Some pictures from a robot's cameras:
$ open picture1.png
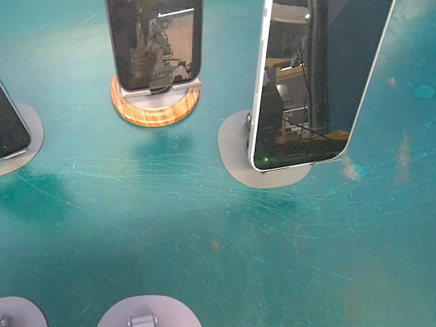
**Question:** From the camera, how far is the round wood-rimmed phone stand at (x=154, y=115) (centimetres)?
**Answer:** 26.4

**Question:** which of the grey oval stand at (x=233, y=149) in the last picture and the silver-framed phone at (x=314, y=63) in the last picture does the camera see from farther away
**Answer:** grey oval stand

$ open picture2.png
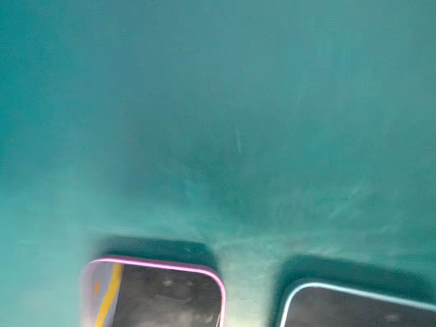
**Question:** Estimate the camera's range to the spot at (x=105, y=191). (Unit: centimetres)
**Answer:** 13.7

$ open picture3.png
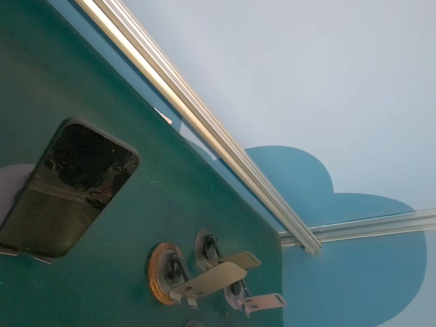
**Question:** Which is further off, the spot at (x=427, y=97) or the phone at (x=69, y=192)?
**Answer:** spot at (x=427, y=97)

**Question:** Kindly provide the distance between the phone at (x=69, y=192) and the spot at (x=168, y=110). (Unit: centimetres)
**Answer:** 32.7

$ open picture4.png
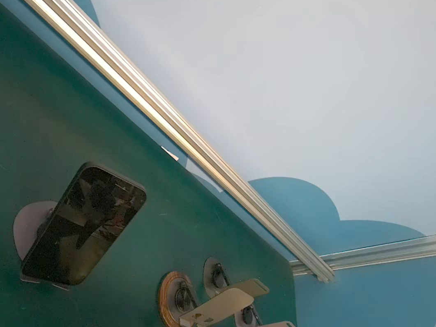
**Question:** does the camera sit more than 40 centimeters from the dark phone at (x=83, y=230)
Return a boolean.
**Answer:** False

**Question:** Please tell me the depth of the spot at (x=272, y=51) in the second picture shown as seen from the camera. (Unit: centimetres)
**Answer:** 14.4

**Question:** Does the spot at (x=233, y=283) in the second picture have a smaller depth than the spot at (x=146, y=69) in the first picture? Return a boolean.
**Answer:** True

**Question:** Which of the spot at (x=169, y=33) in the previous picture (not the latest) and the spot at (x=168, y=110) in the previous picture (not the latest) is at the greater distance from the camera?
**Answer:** spot at (x=168, y=110) in the previous picture (not the latest)

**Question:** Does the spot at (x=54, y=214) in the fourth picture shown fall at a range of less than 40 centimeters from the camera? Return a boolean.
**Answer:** True

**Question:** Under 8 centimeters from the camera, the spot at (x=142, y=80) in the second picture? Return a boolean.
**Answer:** False

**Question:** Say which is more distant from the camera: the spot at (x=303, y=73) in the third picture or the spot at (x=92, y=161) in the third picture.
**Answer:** spot at (x=303, y=73) in the third picture

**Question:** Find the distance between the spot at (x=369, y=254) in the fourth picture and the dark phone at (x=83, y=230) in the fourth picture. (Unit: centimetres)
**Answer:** 80.6

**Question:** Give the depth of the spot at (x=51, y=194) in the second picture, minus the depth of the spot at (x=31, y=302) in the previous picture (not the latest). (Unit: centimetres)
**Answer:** -9.9

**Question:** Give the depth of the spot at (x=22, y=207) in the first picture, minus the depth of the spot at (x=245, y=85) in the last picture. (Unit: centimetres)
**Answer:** -27.0

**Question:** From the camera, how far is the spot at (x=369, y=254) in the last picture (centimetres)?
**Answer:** 82.9

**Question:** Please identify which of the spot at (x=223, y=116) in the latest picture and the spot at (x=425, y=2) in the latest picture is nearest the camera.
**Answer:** spot at (x=425, y=2) in the latest picture

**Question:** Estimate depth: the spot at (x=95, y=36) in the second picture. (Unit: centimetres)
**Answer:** 13.9

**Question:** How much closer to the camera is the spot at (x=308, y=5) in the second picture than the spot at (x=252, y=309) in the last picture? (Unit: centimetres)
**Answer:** 44.5

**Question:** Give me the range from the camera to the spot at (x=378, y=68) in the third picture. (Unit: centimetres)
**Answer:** 48.0

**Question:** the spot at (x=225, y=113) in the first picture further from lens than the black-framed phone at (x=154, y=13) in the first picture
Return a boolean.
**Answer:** True

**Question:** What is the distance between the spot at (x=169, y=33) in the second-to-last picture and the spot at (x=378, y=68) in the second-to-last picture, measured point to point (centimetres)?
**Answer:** 30.0

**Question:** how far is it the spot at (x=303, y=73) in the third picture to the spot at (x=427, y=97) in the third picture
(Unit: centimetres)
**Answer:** 19.0

